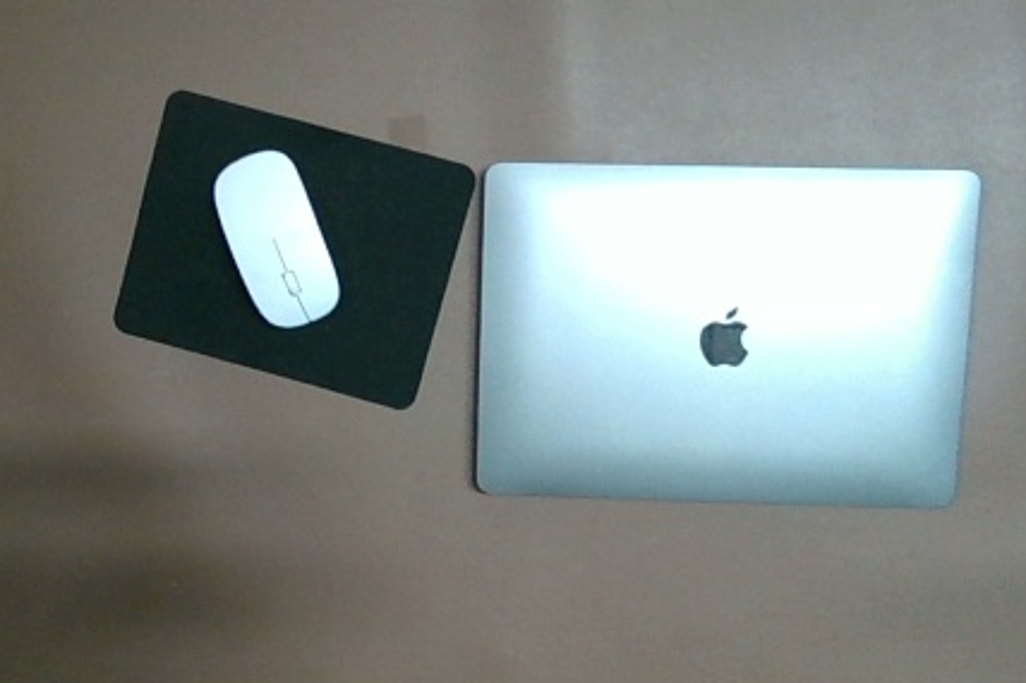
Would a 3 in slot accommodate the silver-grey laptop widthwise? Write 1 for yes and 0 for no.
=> 0
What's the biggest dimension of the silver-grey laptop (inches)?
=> 11.8 in
